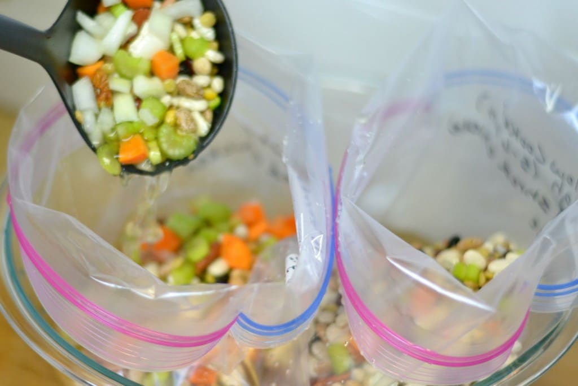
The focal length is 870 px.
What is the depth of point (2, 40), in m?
0.39
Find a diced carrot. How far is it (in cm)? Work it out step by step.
Pixel: (236, 252)
Edges: (223, 234), (248, 269)
Span in pixels = √((248 - 223)² + (269 - 234)²) = 43 px
Real span ≈ 2.6 cm
Distance = focal length × real span / span in pixels = 870 × 2.6 / 43 = 52.6 cm
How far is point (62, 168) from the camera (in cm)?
47.1
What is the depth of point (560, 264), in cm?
41.1
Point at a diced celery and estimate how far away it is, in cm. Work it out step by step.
Pixel: (130, 65)
Edges: (113, 59), (149, 71)
Span in pixels = √((149 - 113)² + (71 - 59)²) = 38 px
Real span ≈ 1.9 cm
Distance = focal length × real span / span in pixels = 870 × 1.9 / 38 = 43.5 cm
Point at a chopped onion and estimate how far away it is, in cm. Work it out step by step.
Pixel: (117, 33)
Edges: (106, 53), (129, 9)
Span in pixels = √((129 - 106)² + (53 - 9)²) = 50 px
Real span ≈ 2.4 cm
Distance = focal length × real span / span in pixels = 870 × 2.4 / 50 = 41.8 cm
